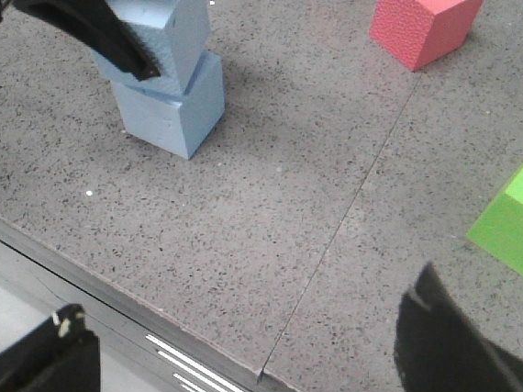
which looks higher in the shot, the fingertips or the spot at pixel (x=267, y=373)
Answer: the fingertips
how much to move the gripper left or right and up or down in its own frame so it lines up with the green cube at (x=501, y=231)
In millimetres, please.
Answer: 168 millimetres to the right; 46 millimetres down
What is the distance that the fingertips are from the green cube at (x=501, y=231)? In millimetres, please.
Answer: 246 millimetres
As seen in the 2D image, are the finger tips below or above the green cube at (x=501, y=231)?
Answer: below
